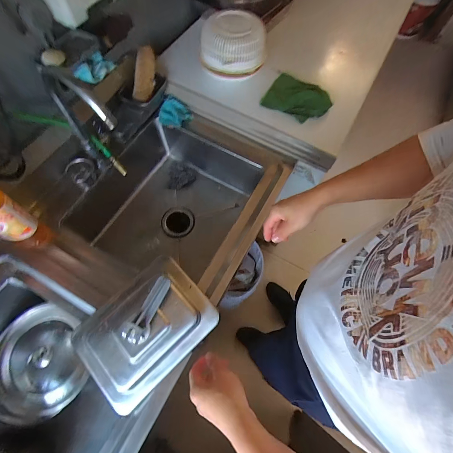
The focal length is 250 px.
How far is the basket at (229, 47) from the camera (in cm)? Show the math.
Opposite edges: (233, 9), (233, 77)
Actual size ~ 19.4 cm
Apparent size = 77 - 9 = 68 px
Depth = focal length * actual size / apparent size = 250 * 19.4 / 68 = 71.3 cm
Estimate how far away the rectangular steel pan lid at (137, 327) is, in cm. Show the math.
Opposite edges: (93, 380), (197, 287)
Actual size ~ 28.8 cm
Apparent size = sqrt((197 - 93)**2 + (380 - 287)**2) = 140 px
Depth = focal length * actual size / apparent size = 250 * 28.8 / 140 = 51.4 cm
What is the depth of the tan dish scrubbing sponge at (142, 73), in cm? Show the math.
Opposite edges: (147, 45), (142, 102)
Actual size ~ 16.5 cm
Apparent size = sqrt((147 - 142)**2 + (102 - 45)**2) = 57 px
Depth = focal length * actual size / apparent size = 250 * 16.5 / 57 = 72.4 cm
